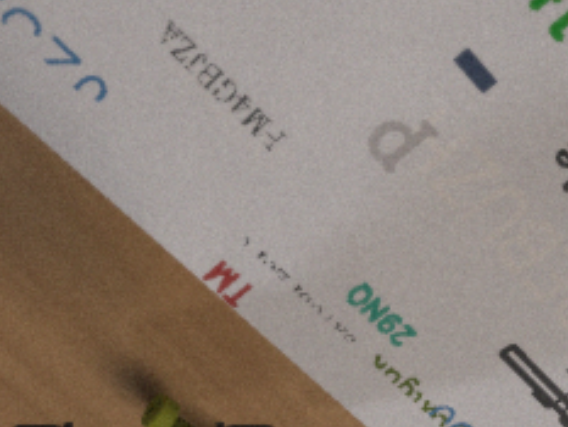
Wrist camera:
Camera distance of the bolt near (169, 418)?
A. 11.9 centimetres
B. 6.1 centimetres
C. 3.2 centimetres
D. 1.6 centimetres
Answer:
A
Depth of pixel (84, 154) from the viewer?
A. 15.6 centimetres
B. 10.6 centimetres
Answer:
B
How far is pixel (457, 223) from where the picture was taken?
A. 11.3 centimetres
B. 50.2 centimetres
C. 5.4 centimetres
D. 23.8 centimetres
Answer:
A
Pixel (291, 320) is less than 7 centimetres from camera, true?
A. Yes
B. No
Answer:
B
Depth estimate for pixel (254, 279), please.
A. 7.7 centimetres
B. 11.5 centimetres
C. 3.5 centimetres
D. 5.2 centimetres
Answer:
B
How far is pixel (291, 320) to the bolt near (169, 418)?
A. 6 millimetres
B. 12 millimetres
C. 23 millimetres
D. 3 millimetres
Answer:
C
